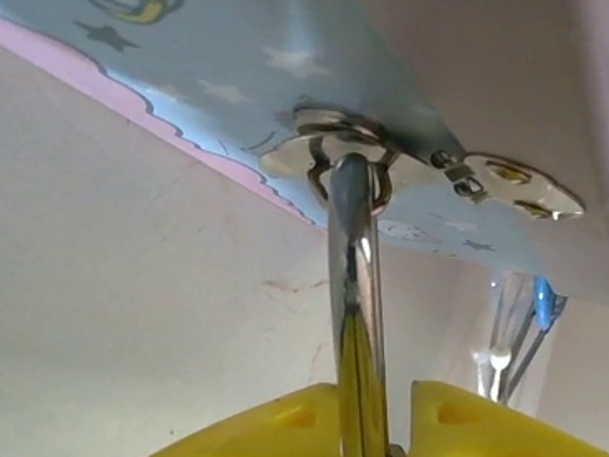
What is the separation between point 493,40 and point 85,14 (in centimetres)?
4.4

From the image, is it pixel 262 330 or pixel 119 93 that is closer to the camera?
pixel 119 93

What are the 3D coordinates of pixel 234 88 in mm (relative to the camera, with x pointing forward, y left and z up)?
(81, 9, 17)

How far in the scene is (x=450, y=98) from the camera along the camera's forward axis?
0.218 feet

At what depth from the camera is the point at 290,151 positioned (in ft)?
0.297

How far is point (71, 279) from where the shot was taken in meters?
0.103

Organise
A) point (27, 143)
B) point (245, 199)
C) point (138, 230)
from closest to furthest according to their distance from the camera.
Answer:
point (27, 143) < point (138, 230) < point (245, 199)

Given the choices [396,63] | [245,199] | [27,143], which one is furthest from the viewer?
[245,199]

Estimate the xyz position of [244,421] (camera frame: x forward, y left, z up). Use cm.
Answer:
(8.1, 0.7, -2.3)

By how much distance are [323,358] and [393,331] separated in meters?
0.049

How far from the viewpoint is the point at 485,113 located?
0.223 ft

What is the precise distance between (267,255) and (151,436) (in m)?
0.043

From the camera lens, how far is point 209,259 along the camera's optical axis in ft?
0.430

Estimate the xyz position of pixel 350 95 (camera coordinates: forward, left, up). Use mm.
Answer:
(72, -5, 15)

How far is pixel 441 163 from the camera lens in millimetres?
85

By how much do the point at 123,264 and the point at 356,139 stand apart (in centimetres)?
5.1

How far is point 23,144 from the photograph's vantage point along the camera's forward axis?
91 millimetres

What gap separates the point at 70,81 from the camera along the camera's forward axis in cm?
9.3

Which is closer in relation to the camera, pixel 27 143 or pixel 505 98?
pixel 505 98

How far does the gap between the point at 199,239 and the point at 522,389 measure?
42.2 centimetres

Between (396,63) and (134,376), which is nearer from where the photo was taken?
(396,63)

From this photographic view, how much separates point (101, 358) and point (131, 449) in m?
0.021

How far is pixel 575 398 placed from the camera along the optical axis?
61.7cm
